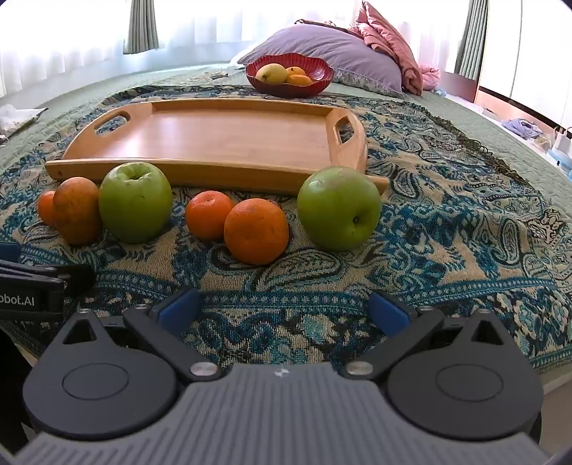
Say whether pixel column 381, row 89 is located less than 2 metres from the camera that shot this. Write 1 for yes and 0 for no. 1
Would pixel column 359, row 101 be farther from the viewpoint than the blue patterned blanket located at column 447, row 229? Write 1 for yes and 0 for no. 1
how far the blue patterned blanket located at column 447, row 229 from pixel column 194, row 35 1.890 metres
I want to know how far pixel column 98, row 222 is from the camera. 0.163 metres
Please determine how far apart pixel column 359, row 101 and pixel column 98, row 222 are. 0.594 metres
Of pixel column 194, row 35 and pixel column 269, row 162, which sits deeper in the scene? pixel column 194, row 35
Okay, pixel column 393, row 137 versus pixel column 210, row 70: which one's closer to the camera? pixel column 393, row 137
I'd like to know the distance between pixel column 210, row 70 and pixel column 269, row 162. 1.058 metres
